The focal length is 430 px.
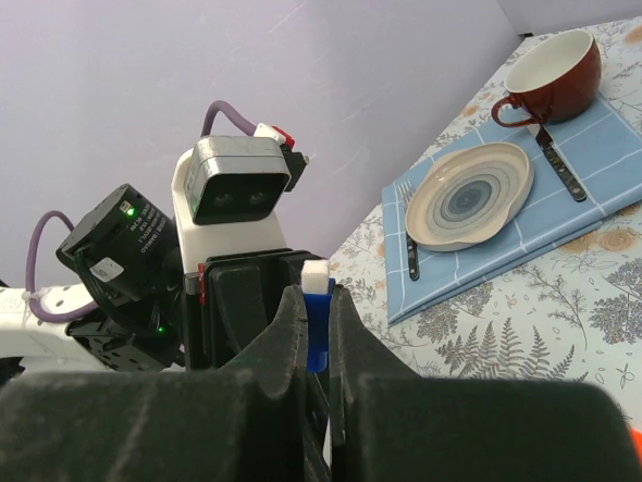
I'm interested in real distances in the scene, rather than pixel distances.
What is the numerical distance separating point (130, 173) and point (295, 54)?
0.324 meters

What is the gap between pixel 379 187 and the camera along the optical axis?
0.813m

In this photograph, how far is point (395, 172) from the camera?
0.816 m

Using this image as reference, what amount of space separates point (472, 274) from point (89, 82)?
1.929 feet

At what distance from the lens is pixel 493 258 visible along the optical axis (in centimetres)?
48.0

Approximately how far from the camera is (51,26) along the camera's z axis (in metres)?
0.584

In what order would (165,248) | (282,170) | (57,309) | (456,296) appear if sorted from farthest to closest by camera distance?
(456,296) > (57,309) > (165,248) > (282,170)

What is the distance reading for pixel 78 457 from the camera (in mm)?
31

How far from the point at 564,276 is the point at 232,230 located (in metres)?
0.358

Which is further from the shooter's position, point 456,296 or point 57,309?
point 456,296

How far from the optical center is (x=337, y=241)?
0.815 meters

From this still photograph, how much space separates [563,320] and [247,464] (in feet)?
1.405

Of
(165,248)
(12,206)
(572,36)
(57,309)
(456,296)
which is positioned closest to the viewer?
(165,248)

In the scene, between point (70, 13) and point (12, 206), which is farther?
point (12, 206)

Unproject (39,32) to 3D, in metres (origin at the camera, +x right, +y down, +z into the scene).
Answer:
(-0.382, -0.284, 0.581)

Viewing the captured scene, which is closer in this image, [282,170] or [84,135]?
[282,170]

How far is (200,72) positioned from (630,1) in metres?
0.638

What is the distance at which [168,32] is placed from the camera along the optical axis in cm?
62.9

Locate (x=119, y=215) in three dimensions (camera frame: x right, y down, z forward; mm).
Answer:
(-116, -14, 247)

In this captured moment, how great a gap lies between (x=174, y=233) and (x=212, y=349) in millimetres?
99

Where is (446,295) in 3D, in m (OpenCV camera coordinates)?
(0.151, 0.065, 0.511)

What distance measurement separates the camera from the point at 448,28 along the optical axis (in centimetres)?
77.2

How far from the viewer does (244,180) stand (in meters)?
0.193
